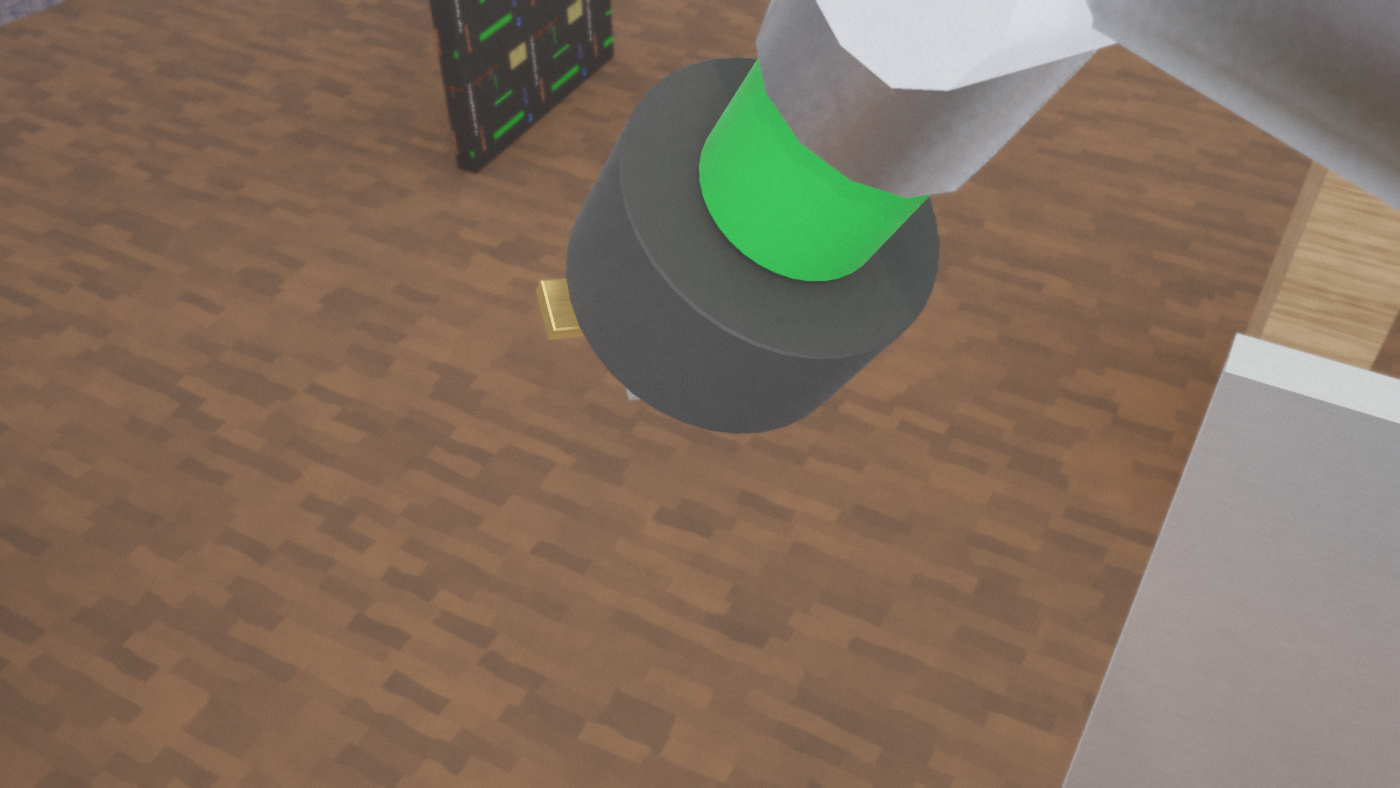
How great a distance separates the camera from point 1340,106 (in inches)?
5.11

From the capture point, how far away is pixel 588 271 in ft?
0.966

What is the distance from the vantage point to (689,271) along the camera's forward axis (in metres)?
0.269

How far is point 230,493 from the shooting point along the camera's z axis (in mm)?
1502

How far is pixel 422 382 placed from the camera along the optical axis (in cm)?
164.5

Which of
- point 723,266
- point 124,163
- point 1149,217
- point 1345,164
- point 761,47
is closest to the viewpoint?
point 1345,164

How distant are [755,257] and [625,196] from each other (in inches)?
1.26

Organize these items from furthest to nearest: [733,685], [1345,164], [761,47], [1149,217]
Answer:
[1149,217] > [733,685] > [761,47] > [1345,164]

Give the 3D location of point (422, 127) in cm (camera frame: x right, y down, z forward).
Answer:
(-48.0, -46.1, 211.6)

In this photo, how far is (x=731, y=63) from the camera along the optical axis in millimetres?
300

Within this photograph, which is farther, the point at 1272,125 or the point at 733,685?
the point at 733,685

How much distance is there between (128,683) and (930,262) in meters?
1.256

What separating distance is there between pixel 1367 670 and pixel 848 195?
0.295 m

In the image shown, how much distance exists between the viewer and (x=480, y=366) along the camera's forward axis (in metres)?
1.667

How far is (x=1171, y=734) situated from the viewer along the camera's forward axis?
48.8 centimetres

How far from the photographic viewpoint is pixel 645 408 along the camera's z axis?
160.4cm

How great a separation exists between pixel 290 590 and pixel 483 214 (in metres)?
0.745

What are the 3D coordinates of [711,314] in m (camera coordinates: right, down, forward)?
(0.003, -0.017, 0.267)

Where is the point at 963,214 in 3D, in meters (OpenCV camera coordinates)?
(0.412, -0.281, 1.913)

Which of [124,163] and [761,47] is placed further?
[124,163]

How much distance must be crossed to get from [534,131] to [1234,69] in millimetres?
2032

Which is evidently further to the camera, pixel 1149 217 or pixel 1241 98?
pixel 1149 217

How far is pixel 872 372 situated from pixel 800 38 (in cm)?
144.2
